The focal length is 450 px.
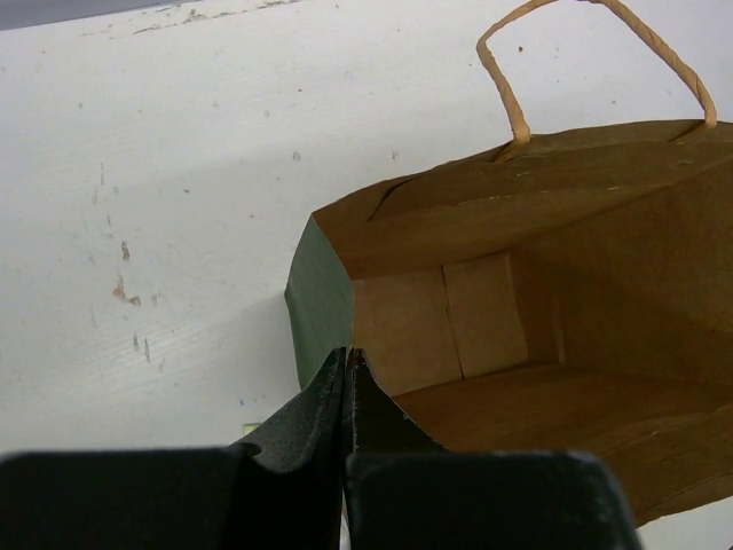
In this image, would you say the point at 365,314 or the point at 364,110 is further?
the point at 364,110

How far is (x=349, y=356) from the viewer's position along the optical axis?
0.436 feet

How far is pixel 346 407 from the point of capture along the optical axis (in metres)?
0.094

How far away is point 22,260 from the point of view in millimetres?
342

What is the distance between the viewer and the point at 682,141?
0.161 m

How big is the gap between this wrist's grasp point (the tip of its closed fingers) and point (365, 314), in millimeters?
216

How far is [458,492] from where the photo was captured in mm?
31

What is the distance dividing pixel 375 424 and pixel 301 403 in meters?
0.020

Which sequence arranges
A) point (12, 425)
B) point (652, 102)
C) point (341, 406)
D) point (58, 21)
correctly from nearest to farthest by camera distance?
point (341, 406) → point (12, 425) → point (58, 21) → point (652, 102)

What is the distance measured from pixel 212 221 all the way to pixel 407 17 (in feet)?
0.902

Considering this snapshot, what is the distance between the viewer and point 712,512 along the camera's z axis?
0.447m

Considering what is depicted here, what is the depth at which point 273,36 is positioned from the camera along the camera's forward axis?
40.4cm

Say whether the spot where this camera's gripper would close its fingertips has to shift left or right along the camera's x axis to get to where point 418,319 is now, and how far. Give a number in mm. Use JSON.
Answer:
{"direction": "right", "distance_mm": 45}

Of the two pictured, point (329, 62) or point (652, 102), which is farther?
point (652, 102)

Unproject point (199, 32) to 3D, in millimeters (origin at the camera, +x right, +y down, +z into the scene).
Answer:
(-154, -217, 391)

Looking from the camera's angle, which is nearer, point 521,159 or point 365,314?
point 521,159

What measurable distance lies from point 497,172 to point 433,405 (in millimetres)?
204

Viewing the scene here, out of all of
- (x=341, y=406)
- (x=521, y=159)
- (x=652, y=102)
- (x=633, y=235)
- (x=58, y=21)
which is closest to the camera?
(x=341, y=406)

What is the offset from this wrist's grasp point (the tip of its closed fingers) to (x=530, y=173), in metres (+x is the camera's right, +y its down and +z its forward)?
(0.066, -0.063, 0.017)

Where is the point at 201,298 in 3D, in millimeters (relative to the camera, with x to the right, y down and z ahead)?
(-142, 16, 366)

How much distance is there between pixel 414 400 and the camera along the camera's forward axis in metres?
0.337

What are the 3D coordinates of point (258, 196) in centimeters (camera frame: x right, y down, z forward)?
(-10.0, -7.1, 38.5)

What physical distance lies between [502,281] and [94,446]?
354mm

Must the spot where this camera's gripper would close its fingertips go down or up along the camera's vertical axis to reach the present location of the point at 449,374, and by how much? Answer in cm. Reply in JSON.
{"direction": "down", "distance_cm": 5.6}

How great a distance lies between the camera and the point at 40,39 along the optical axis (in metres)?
0.362

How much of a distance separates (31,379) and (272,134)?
272 mm

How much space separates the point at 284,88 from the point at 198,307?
8.19 inches
